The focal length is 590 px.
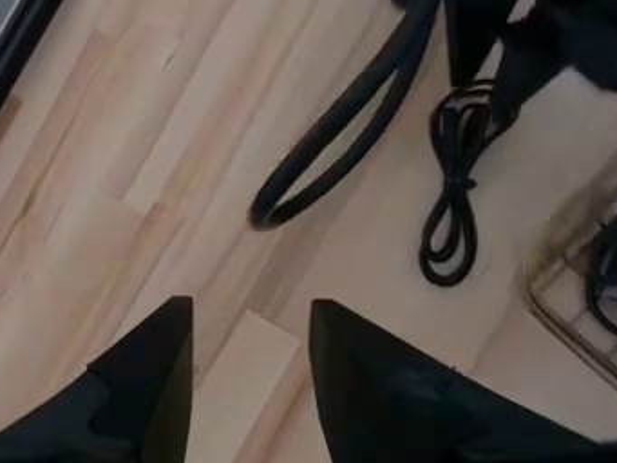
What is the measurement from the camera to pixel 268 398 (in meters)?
0.39

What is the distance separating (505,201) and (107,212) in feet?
0.88

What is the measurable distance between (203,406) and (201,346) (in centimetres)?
4.0

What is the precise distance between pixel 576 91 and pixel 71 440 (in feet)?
1.31

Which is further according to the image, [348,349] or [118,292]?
[118,292]

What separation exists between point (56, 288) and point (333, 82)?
248 mm

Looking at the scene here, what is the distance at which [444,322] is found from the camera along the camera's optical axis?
381 millimetres

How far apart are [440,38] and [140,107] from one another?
0.702 ft

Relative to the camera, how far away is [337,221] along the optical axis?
396 mm

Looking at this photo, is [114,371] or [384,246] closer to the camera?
[114,371]

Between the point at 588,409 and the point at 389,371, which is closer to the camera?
the point at 389,371

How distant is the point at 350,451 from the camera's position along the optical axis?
0.09 m

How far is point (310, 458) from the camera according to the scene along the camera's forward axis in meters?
0.38

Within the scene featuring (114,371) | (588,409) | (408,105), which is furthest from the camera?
(408,105)

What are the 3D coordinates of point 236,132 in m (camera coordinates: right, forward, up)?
(-0.052, 0.412, 0.070)

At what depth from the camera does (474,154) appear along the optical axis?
0.39 metres

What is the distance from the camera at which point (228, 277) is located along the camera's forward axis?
39.8 centimetres

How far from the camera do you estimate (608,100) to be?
390 mm

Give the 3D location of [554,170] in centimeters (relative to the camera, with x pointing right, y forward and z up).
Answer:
(14.7, 38.7, 3.7)

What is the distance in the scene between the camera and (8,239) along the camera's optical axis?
0.42m

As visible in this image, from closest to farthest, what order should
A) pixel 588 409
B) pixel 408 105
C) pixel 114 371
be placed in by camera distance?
pixel 114 371
pixel 588 409
pixel 408 105

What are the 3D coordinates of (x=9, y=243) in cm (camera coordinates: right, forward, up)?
(-22.8, 41.8, -0.9)

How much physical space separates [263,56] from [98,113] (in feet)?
0.43
